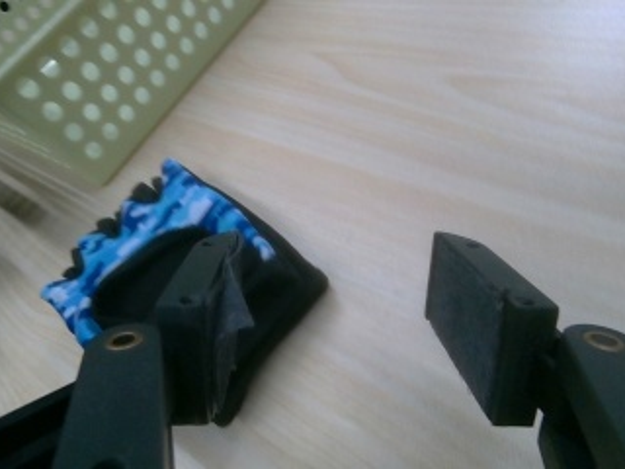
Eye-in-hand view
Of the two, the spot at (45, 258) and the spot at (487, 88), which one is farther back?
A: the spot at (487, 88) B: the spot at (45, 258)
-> B
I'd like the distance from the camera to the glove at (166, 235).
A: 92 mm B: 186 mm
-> B
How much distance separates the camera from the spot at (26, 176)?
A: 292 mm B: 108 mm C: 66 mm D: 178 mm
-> A
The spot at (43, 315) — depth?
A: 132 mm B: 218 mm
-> B
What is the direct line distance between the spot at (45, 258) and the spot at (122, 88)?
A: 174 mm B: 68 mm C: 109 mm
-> C
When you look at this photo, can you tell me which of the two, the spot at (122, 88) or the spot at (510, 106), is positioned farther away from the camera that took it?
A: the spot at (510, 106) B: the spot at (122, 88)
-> B
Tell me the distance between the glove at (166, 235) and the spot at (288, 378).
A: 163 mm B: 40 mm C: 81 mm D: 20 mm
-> C
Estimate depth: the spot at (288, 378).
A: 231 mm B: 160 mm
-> B
